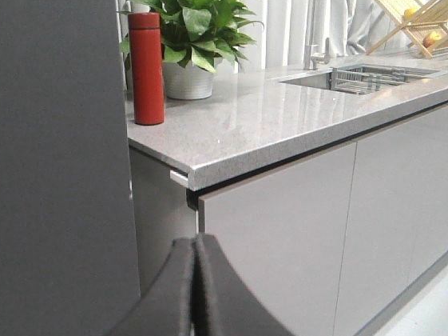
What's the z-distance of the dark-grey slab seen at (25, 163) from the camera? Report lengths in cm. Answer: 36.9 cm.
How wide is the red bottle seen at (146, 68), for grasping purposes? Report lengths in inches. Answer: 2.5 in.
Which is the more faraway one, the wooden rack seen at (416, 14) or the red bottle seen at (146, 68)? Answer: The wooden rack.
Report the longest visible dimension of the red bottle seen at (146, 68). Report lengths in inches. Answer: 9.4 in.
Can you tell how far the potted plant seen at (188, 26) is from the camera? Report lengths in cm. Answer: 93.6 cm.
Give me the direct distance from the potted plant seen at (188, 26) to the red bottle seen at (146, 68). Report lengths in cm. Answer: 18.9 cm.
